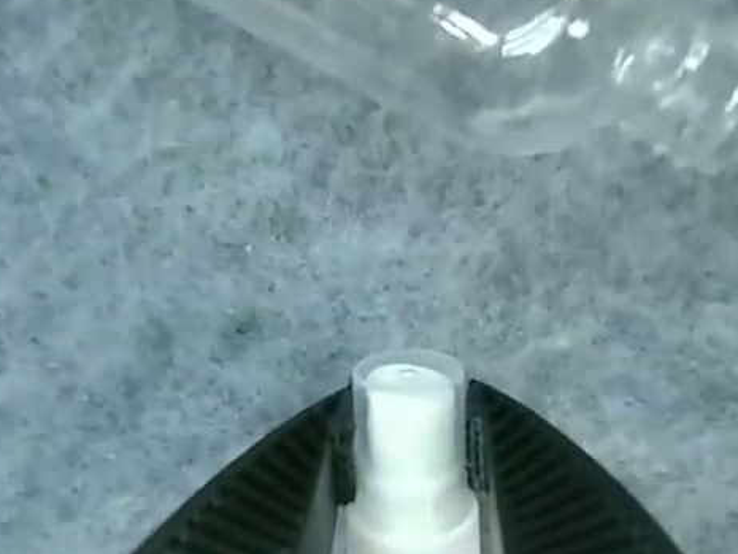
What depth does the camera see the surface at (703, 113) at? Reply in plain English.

About 10.6cm.

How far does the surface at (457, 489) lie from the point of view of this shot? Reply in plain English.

I'd estimate 11.6cm.

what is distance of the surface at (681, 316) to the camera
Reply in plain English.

It's 11.3cm away.

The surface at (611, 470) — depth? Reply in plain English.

The depth is 12.1cm.

